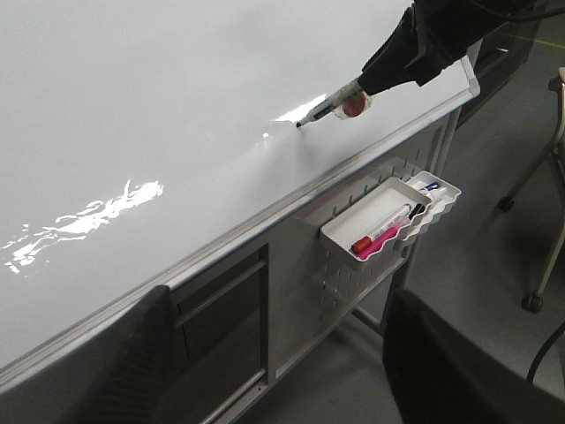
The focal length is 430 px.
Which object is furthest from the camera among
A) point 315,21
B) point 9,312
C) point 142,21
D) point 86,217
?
point 315,21

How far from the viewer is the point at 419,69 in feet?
1.196

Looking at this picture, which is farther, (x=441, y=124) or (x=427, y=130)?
(x=441, y=124)

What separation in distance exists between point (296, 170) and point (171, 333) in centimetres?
39.8

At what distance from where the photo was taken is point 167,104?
412 mm

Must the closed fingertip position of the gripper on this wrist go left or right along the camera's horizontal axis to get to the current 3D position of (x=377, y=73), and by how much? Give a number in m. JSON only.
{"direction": "right", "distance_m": 0.087}

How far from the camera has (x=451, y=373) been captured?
0.078 meters

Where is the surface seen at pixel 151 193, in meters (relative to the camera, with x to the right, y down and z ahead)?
(-0.120, 0.000, 0.396)

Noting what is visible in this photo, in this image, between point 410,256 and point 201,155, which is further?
point 410,256

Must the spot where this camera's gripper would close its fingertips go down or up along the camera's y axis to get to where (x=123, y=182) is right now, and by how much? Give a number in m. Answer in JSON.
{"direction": "up", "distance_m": 0.043}

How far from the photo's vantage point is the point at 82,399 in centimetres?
6.4

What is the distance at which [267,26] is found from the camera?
489 millimetres

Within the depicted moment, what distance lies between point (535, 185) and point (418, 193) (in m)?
1.632

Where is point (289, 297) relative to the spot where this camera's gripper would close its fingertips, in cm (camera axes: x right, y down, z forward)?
(1.0, 12.5, 55.4)

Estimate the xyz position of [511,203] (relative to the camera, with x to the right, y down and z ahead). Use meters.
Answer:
(0.993, 0.040, 1.908)

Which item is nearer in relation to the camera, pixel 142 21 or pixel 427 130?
pixel 142 21

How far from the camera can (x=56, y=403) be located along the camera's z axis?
63mm

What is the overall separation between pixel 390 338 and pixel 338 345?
1.341 m

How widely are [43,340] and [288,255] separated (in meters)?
0.334

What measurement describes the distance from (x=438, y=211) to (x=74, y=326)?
1.999 ft

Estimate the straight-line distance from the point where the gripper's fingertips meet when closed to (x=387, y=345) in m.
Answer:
0.028

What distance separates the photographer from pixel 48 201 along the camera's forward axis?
1.140 ft

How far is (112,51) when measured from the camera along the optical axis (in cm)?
38.5

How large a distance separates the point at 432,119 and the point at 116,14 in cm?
46.0

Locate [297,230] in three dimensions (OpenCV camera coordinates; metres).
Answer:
(0.019, 0.050, 0.598)

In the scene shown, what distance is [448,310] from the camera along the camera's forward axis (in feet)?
4.869

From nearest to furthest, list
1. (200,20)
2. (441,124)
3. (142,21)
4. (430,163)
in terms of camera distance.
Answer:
(142,21), (200,20), (441,124), (430,163)
